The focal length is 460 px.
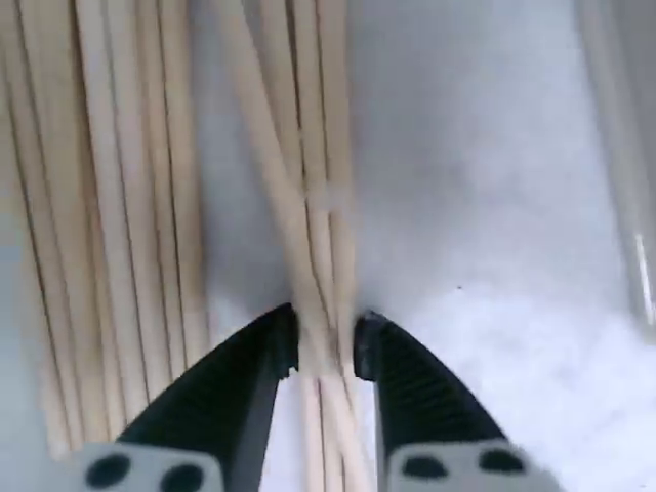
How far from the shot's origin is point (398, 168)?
115 millimetres

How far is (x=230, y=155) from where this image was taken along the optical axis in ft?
0.367

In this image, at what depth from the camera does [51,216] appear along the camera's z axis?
0.111 m

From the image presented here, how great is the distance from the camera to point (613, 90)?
0.105 m

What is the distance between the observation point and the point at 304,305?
12.2 cm

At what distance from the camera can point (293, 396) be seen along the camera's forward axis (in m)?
0.130

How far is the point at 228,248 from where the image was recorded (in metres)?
0.120

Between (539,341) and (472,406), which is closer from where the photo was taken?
(472,406)

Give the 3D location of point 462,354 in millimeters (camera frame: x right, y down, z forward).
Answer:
(35, 30, 131)

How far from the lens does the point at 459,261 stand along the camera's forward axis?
0.122m

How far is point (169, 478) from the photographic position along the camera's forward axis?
75 millimetres

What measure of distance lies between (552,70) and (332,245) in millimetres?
65

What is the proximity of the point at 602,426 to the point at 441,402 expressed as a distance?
3.04 inches

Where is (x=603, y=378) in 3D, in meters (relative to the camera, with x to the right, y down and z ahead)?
(0.076, 0.038, 0.132)

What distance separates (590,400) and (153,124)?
140 mm

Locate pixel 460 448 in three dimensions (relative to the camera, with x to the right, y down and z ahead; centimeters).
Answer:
(2.1, 3.5, 8.0)

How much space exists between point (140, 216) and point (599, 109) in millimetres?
111

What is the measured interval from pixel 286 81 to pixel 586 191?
0.077 meters
